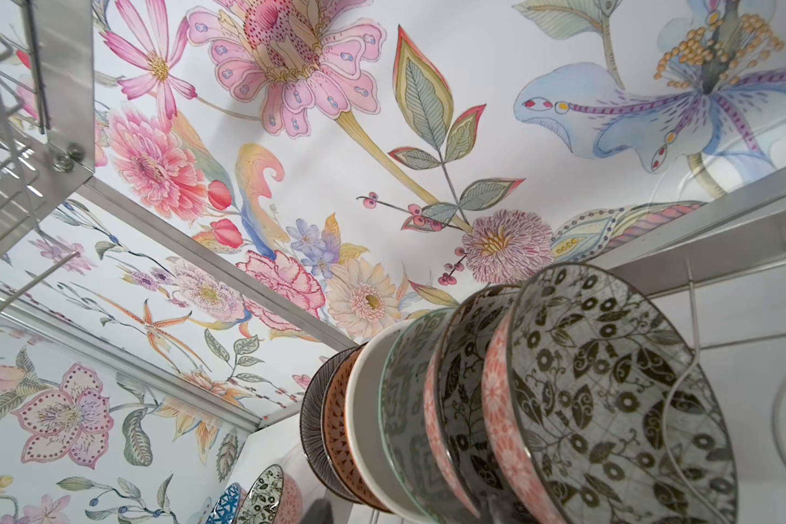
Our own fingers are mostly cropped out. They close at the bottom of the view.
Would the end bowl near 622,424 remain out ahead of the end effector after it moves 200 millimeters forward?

no

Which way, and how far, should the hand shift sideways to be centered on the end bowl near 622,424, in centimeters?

right 11.1

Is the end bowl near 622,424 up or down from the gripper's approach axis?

down

